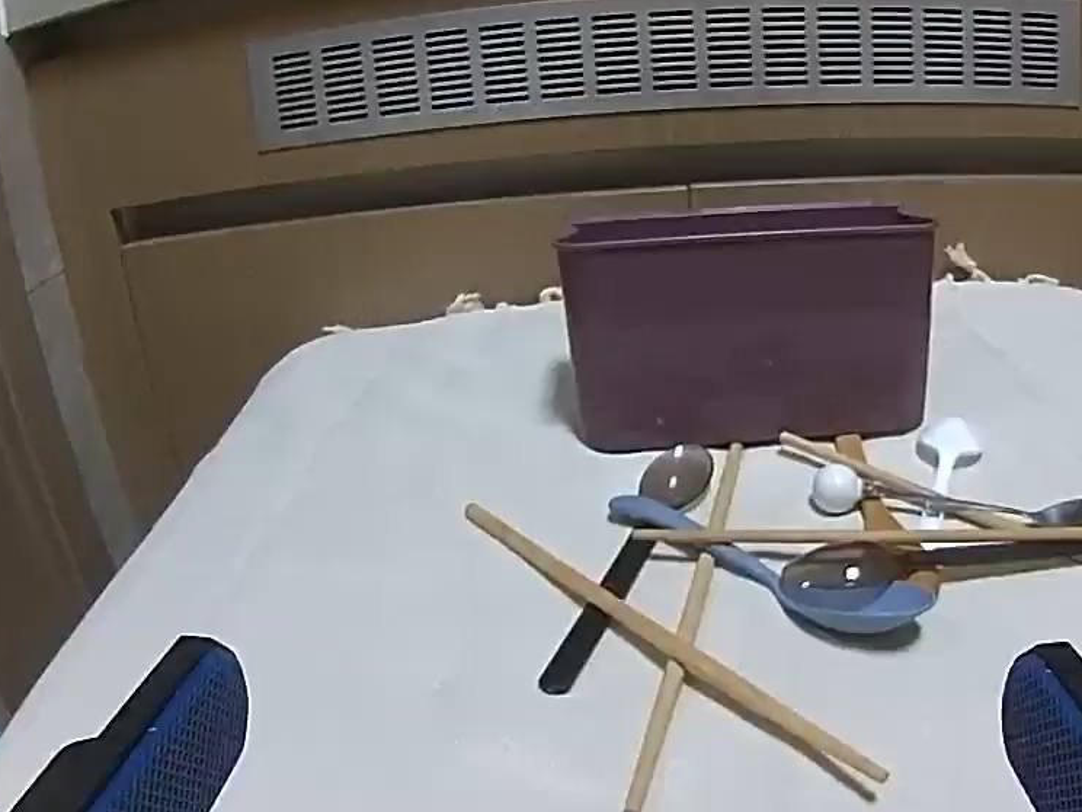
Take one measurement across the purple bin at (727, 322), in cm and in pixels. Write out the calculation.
Physical span ≈ 17.8 cm
Opposite edges: (569, 338), (930, 313)
Span in pixels = √((930 − 569)² + (338 − 313)²) = 362 px
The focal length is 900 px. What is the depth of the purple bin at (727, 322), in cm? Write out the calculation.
Depth = focal length × physical span / span in pixels = 900 × 17.8 / 362 = 44.3 cm
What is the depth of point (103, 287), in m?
0.636
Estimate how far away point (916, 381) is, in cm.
43.8
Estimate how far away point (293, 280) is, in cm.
63.5
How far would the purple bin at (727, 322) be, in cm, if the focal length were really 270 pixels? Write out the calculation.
Depth = focal length × physical span / span in pixels = 270 × 17.8 / 362 = 13.3 cm
